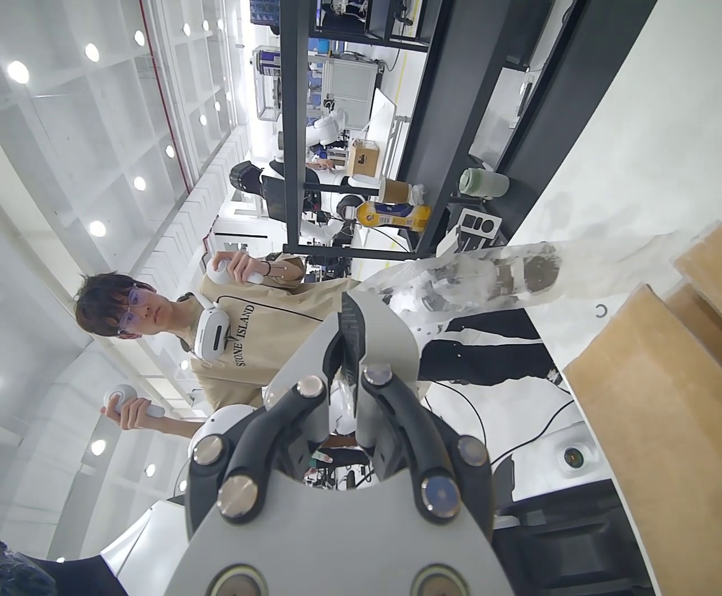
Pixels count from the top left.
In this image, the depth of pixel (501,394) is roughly 129.6 cm.
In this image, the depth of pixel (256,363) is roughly 82.2 cm.
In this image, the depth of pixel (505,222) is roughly 84.2 cm.
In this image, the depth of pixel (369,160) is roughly 152.0 cm.
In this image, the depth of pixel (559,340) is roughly 41.4 cm.
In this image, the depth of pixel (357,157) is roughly 152.3 cm.
